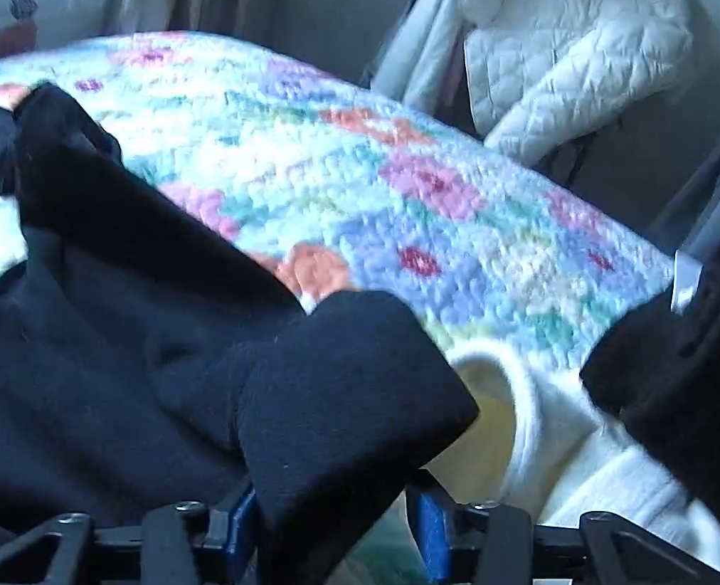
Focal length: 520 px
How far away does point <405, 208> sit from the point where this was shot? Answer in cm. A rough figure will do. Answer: Approximately 60 centimeters
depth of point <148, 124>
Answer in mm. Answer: Approximately 613 millimeters
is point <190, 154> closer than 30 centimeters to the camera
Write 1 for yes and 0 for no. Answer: 0
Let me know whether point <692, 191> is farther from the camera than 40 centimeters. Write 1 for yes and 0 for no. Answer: 1
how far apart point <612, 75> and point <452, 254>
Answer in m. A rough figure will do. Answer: Approximately 0.62 meters
